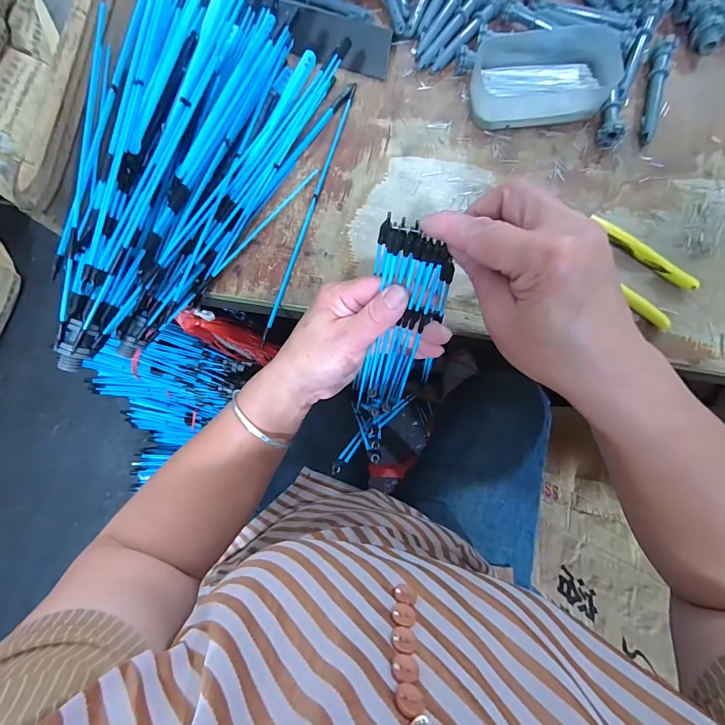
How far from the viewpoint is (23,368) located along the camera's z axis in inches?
46.51

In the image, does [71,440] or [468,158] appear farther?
[71,440]

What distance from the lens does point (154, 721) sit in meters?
0.14

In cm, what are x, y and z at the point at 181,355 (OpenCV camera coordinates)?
(-33.6, -1.3, 68.7)

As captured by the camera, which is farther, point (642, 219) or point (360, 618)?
point (642, 219)

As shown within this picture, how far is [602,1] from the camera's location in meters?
0.36

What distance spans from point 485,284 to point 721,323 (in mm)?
273

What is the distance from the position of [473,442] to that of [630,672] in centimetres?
26.0

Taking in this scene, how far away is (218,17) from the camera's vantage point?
10.71 inches

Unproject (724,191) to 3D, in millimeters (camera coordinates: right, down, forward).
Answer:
(330, -156, 338)

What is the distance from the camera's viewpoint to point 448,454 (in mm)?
451

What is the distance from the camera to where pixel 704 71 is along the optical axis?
357 millimetres

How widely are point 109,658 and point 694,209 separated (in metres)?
0.53

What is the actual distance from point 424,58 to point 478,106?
0.08m

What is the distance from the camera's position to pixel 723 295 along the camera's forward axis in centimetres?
32.4

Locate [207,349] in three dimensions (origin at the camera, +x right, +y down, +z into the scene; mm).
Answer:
(-283, -24, 678)

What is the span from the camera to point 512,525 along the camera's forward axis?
1.337 feet

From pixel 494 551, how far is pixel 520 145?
41.3 centimetres

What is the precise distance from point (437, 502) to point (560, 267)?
343mm

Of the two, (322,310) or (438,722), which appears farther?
(322,310)

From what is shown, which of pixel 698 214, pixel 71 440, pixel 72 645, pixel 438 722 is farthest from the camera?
pixel 71 440

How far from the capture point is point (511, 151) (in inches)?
13.69

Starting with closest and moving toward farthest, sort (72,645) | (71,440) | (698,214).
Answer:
(72,645) → (698,214) → (71,440)
